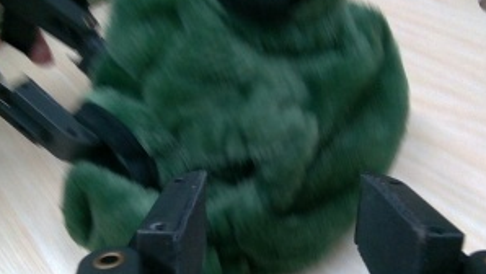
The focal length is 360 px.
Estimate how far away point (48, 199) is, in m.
0.216
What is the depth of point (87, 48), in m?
0.177
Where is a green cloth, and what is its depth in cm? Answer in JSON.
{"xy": [263, 103], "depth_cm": 14.1}
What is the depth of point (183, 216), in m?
0.077
